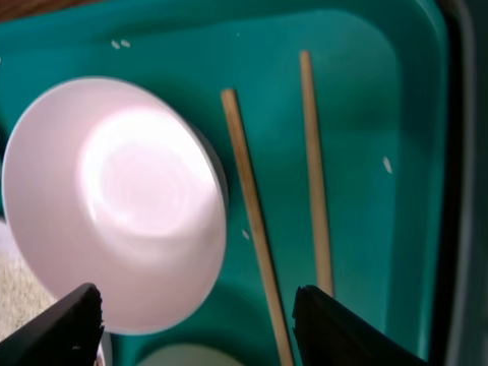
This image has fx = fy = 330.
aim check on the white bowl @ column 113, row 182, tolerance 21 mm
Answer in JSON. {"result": false}
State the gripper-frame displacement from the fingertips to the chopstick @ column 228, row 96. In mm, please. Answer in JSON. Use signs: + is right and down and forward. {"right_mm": 15, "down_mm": -42, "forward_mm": 95}
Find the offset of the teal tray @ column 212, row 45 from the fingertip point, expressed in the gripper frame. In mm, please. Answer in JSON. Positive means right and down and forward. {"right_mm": 7, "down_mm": -65, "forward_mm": 106}
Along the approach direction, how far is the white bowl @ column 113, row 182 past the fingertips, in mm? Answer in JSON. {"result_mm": 105}
